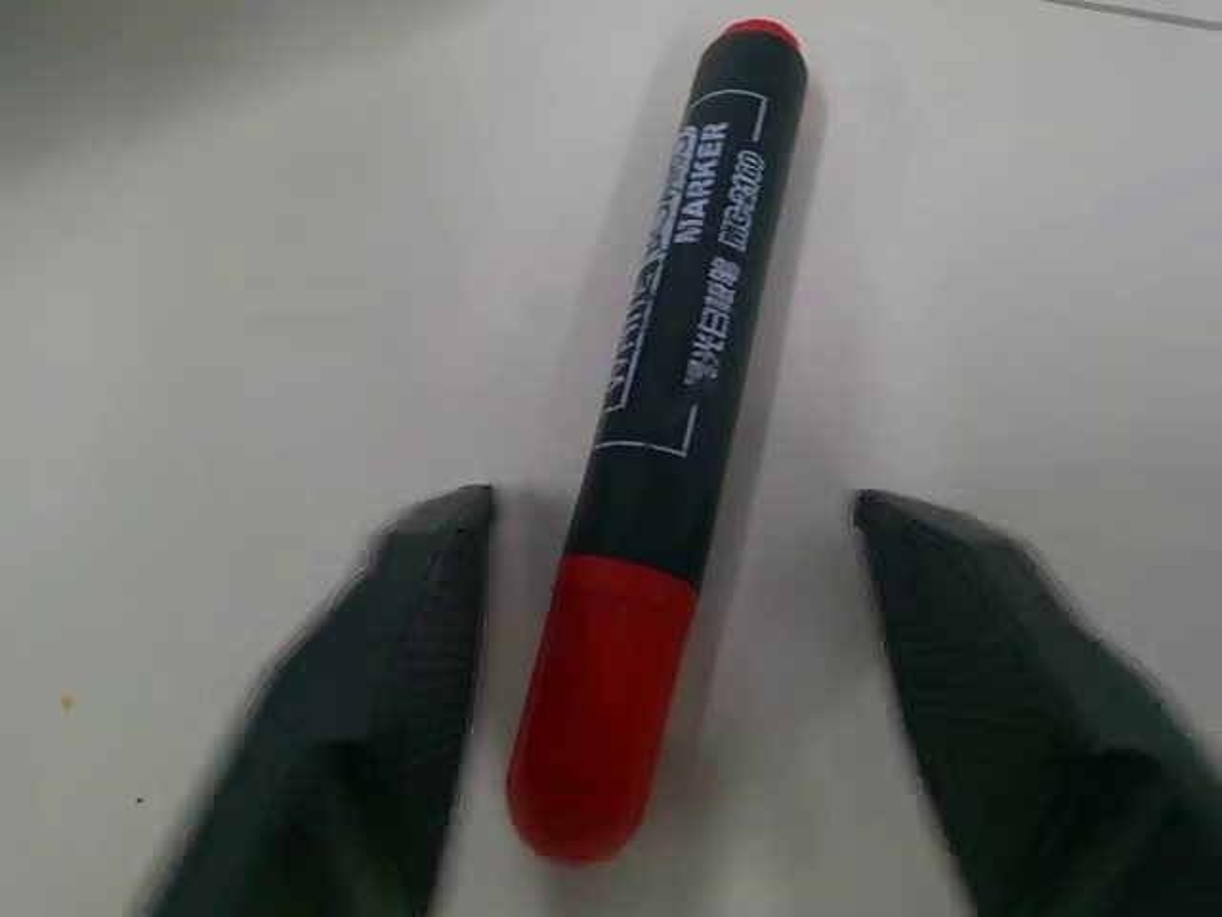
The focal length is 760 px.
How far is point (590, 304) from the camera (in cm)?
11.8
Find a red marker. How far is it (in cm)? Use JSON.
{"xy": [631, 574], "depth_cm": 9.0}
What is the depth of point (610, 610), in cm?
8.8
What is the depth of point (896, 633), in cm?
8.7
